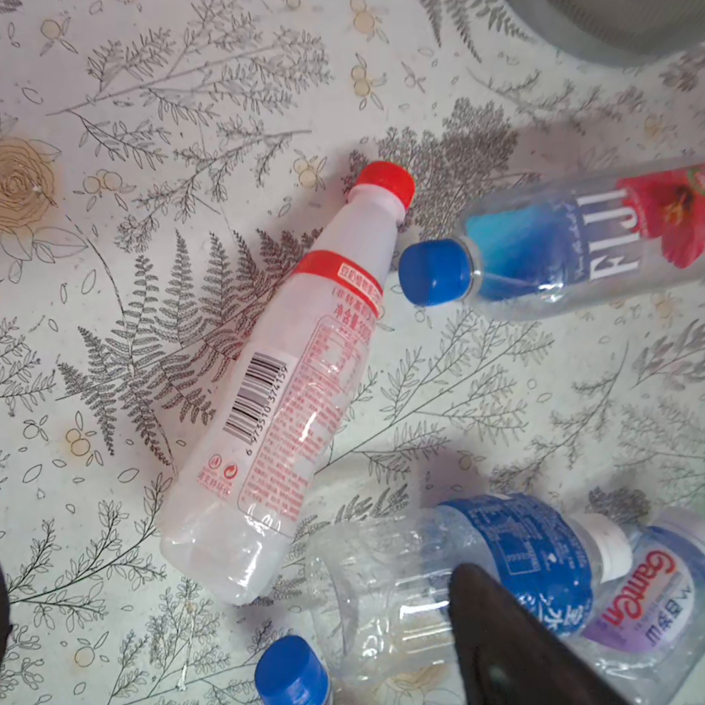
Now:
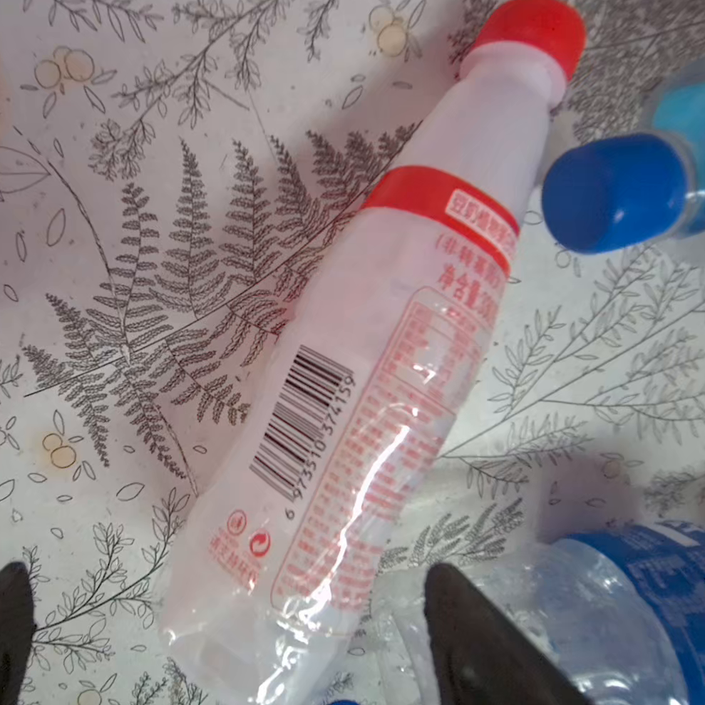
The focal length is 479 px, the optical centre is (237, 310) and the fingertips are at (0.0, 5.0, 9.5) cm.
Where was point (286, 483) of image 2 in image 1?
[246, 433]
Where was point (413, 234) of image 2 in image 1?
[320, 287]
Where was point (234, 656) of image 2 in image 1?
[212, 556]
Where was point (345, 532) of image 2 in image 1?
[283, 464]
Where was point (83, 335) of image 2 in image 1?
[101, 356]
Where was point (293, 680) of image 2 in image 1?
[255, 562]
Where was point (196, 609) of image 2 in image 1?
[186, 524]
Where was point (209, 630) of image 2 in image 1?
[195, 539]
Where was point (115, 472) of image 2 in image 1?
[118, 459]
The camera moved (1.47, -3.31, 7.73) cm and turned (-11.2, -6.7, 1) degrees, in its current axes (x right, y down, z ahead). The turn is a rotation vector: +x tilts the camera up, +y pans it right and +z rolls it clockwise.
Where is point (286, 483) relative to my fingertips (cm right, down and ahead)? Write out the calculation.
Same point in image 1: (246, 433)
Lens distortion: small
With the camera's turn undone = (246, 433) rotated by (11.2, 6.7, -1) degrees = (303, 337)
Parallax in y = 337 - 483 = -146 px
Pixels from centre = 337 - 310 = 27 px
Depth = (focal length * move down - pixels from centre * move ahead) / parallax = (479 * (-3.31) - 27 * 7.73) / (-146) = (-1585.49 - 208.71) / (-146) = -1794.2 / (-146) = 12.3 cm
Right of the camera ~ 1.3 cm
Down from the camera ~ 4.2 cm
From the fingertips = (right, down, depth) - fingertips = (1.3, 4.2, 12.3) - (0.0, 5.0, 9.5) = (1.3, -0.8, 2.8) cm
Between the fingers? no
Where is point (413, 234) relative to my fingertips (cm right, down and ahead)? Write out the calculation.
Same point in image 1: (320, 287)
Lens distortion: small
With the camera's turn undone = (320, 287) rotated by (11.2, 6.7, -1) degrees = (381, 187)
Parallax in y = 187 - 234 = -47 px
Pixels from centre = 187 - 310 = -123 px
Depth = (focal length * move down - pixels from centre * move ahead) / parallax = (479 * (-3.31) - (-123) * 7.73) / (-47) = (-1585.49 - (-950.79)) / (-47) = -634.7 / (-47) = 13.5 cm
Right of the camera ~ 5.0 cm
Down from the camera ~ -2.0 cm
From the fingertips = (right, down, depth) - fingertips = (5.0, -2.0, 13.5) - (0.0, 5.0, 9.5) = (5.0, -7.0, 4.0) cm
Between the fingers? no
